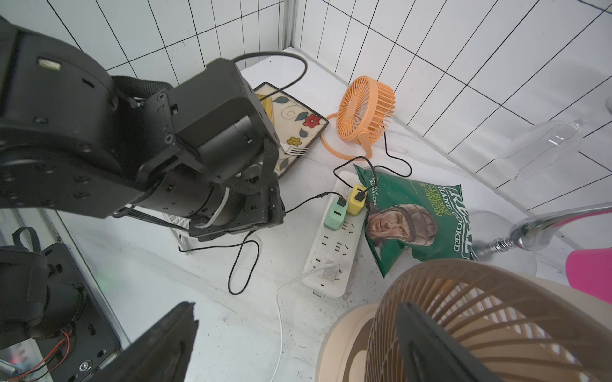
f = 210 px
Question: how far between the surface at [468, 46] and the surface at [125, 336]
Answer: 773 mm

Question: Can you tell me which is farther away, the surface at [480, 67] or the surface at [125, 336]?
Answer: The surface at [480, 67]

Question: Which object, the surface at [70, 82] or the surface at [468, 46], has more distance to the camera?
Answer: The surface at [468, 46]

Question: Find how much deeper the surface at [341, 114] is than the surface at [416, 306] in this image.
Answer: 419 mm

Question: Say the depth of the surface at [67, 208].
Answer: 125 mm

